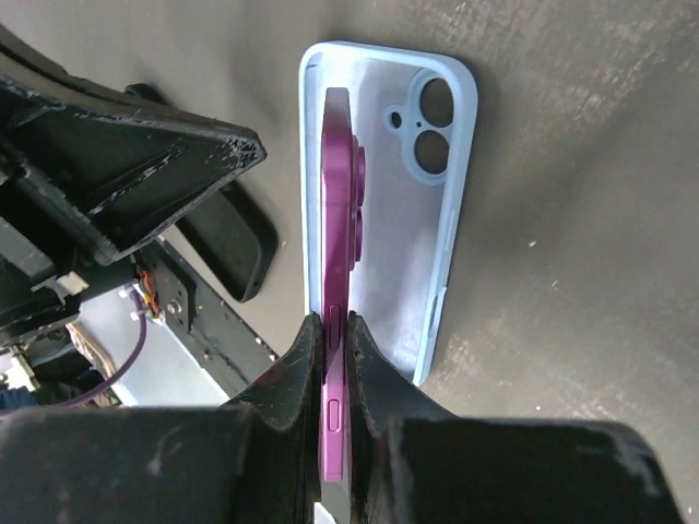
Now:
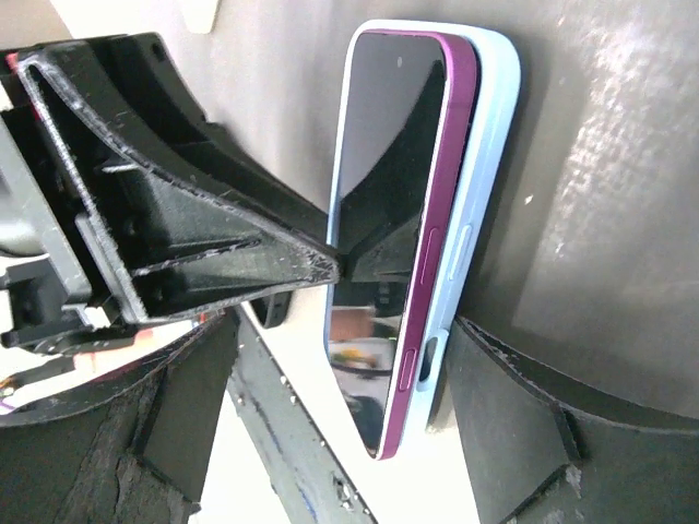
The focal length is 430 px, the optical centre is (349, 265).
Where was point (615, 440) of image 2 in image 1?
on the gripper
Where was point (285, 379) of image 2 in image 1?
[260, 340]
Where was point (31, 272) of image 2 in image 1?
out of view
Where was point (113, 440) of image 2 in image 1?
on the gripper
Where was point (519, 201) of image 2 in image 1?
[523, 244]
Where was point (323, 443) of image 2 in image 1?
hidden
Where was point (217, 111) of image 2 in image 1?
[140, 68]
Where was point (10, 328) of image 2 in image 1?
out of view
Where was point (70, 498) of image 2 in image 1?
on the gripper
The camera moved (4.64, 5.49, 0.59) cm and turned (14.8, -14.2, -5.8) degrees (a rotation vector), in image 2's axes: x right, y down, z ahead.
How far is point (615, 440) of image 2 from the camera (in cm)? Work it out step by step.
Match in image 1: it moves with the camera, so can't triangulate
Estimated depth ~ 5.6 cm
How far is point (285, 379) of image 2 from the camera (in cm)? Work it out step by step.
Match in image 1: (260, 340)
Lens distortion: small
With the camera's turn undone = (260, 340) rotated by (-14.8, 14.2, 5.8) degrees = (352, 455)
Parallax in y = 455 - 379 = 76 px
Pixels from centre = 455 - 265 = 190 px
Depth = (focal length * move down - pixels from centre * move ahead) / parallax = (430 * 5.49 - 190 * 0.59) / 76 = (2360.7 - 112.1) / 76 = 2248.6 / 76 = 29.6 cm
